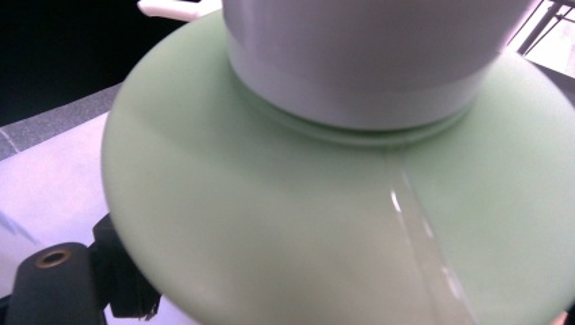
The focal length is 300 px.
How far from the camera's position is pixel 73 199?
332 millimetres

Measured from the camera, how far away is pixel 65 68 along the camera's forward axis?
98.7cm

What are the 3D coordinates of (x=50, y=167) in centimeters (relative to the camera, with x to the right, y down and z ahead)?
(-28.7, 0.6, 35.5)

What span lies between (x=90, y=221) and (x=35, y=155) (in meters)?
0.13

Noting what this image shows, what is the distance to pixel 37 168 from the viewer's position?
0.35 m

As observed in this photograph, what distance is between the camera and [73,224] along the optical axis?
1.029 feet

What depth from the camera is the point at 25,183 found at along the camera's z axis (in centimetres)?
33.9

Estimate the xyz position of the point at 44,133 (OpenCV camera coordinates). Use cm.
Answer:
(-96.4, -11.4, 116.1)

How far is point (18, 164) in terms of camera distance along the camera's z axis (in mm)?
354

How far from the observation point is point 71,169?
35.7 centimetres

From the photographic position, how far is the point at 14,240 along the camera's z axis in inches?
11.66

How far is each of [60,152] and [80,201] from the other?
3.47 inches

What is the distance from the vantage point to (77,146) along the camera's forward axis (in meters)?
0.38

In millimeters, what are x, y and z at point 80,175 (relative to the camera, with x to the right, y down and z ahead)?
(-248, 16, 352)

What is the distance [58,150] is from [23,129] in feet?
3.57
